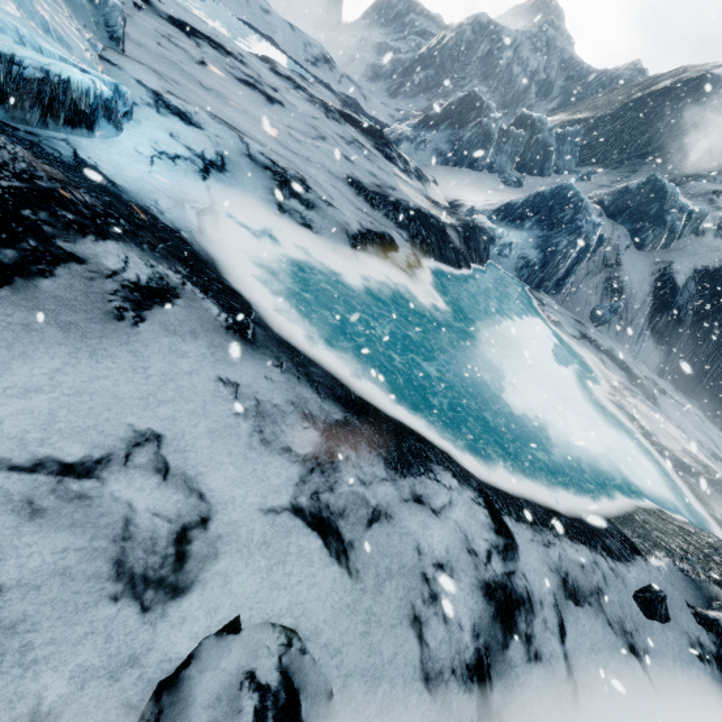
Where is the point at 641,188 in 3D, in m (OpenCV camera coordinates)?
(20.20, -12.45, 29.02)

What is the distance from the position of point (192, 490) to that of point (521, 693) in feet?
11.4

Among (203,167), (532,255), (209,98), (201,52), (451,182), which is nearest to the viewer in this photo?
(203,167)

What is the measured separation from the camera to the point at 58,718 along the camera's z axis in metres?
2.17

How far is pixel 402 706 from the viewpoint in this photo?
3192 mm

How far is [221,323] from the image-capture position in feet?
14.7

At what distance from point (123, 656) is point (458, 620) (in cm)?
266

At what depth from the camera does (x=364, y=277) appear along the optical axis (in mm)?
9270

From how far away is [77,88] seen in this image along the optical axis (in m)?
5.65

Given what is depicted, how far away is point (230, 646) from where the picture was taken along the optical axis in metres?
2.71

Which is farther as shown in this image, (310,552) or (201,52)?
(201,52)

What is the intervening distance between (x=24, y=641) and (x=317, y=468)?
214cm

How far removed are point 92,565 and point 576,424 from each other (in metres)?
11.6

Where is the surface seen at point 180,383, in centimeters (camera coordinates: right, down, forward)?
(-154, 18, 363)

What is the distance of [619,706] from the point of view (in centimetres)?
460

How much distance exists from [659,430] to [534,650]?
14.1 meters

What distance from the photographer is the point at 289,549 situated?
128 inches

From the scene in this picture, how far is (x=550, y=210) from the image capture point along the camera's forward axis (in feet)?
85.1

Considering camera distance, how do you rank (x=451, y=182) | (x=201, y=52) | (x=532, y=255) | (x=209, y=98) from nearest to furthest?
1. (x=209, y=98)
2. (x=201, y=52)
3. (x=532, y=255)
4. (x=451, y=182)

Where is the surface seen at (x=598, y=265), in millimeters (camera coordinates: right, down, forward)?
(15991, -6472, 27474)

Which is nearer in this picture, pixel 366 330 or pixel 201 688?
pixel 201 688

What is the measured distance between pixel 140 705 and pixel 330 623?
4.10 feet

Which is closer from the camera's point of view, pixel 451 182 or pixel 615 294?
pixel 615 294
